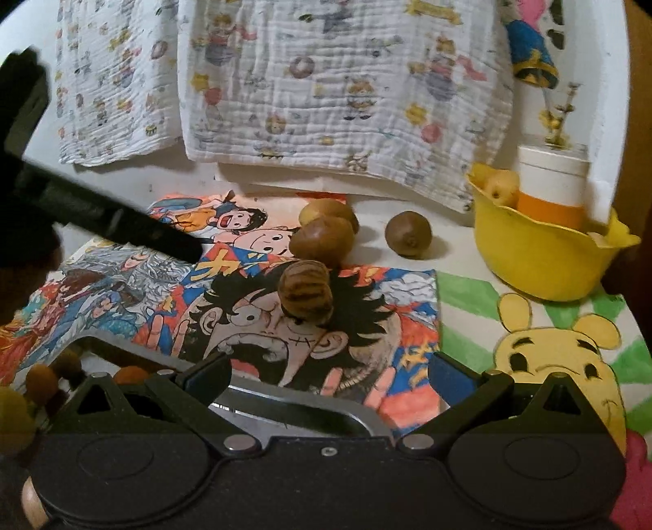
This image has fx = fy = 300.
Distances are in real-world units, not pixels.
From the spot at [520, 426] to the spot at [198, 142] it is forty-seven centimetres.
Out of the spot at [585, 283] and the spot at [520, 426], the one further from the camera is the spot at [585, 283].
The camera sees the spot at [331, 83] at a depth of thirty-four centimetres.
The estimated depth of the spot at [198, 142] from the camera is thirty-eight centimetres.
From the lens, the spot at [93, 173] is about fifty-five centimetres away.
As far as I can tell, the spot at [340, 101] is thirty-five centimetres from the camera.
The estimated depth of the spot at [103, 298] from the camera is twenty-seven centimetres.
